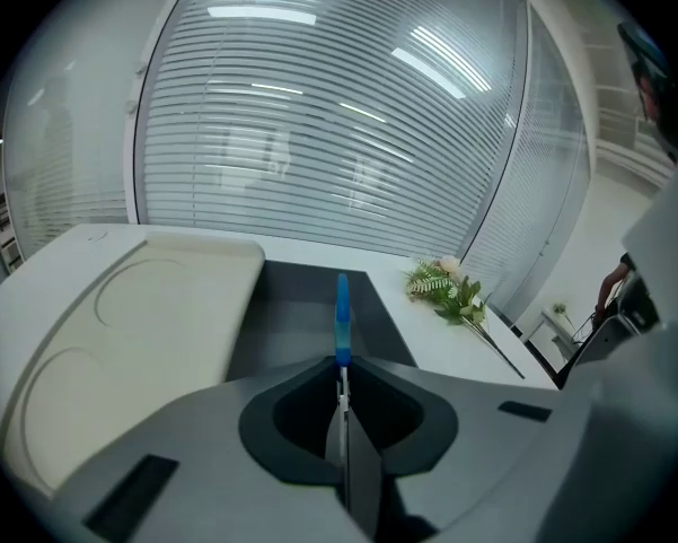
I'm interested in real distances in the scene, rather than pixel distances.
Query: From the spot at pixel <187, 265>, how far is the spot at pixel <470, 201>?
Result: Around 792 millimeters.
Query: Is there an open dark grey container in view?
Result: Yes.
